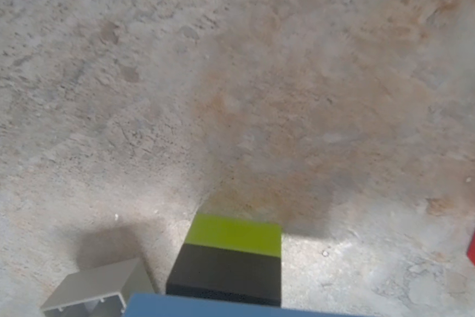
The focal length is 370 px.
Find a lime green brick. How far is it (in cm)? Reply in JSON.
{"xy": [215, 230], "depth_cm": 12.9}
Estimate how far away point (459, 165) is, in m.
0.12
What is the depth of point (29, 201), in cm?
14.5
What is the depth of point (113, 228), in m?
0.14
